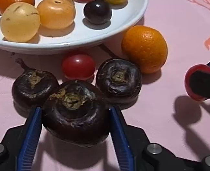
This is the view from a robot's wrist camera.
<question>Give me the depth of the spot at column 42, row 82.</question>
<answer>0.157 m</answer>
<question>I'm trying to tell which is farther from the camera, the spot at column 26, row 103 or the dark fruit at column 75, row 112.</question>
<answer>The spot at column 26, row 103</answer>
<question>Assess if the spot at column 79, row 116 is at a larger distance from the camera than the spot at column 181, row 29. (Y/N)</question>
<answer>N</answer>
